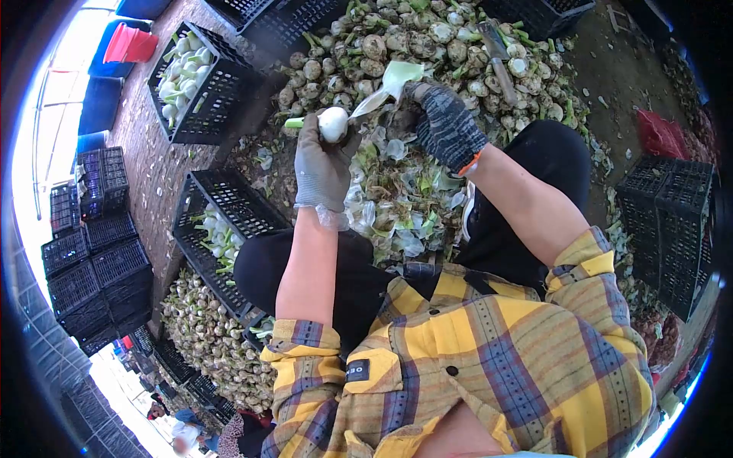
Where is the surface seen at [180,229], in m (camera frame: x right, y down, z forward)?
(-0.718, 0.009, 0.684)

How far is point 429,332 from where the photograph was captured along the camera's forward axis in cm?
25.0

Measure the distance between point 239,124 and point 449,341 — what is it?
2.855 ft

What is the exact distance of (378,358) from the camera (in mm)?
222

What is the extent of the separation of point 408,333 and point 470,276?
6.07 inches

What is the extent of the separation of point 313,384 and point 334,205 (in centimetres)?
21.4

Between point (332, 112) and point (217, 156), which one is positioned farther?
point (217, 156)

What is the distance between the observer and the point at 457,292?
330 millimetres

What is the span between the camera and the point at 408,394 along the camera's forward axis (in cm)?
18.4

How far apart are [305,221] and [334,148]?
0.367ft

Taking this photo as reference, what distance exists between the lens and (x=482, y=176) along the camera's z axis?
0.233m

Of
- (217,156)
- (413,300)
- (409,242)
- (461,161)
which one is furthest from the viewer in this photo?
(217,156)

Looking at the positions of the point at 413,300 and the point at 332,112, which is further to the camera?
the point at 413,300

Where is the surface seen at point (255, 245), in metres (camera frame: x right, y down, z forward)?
(-0.164, 0.028, 0.315)

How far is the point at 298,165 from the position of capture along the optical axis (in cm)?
26.9

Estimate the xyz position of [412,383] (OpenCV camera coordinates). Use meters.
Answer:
(0.044, 0.158, 0.197)

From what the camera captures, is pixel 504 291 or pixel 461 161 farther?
pixel 504 291

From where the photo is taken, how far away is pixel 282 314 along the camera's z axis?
0.284 metres

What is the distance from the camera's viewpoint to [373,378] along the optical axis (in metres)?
0.200

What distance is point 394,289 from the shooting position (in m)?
0.397

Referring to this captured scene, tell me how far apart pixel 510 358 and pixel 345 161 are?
1.033 feet

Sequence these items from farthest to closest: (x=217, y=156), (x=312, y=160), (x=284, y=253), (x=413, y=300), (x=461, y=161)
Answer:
1. (x=217, y=156)
2. (x=413, y=300)
3. (x=284, y=253)
4. (x=312, y=160)
5. (x=461, y=161)

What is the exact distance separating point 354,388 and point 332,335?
101 millimetres
